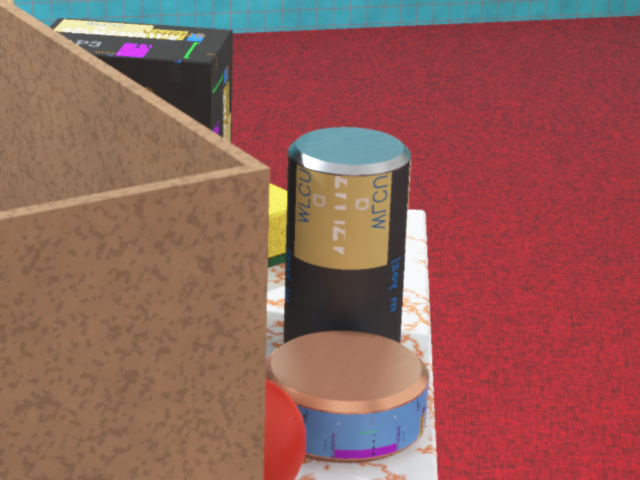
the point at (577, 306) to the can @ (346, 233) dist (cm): 167.3
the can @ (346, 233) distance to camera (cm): 89.4
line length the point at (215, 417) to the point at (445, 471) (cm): 147.7
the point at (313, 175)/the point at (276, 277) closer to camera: point at (313, 175)
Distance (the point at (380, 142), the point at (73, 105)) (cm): 23.1
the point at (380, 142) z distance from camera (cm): 91.5
